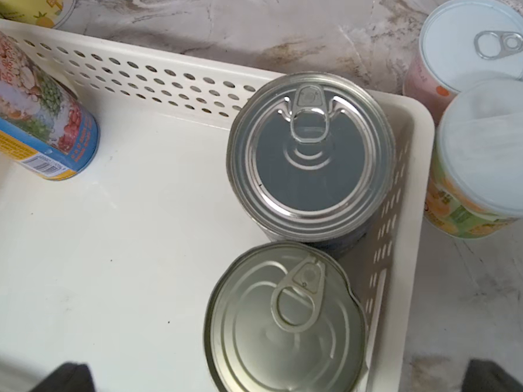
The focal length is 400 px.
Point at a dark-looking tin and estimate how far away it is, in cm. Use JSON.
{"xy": [286, 324], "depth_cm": 17.7}
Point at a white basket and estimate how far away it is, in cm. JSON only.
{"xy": [40, 272], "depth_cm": 30.7}
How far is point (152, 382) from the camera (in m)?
0.274
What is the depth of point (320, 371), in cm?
17.0
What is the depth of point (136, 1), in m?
0.387
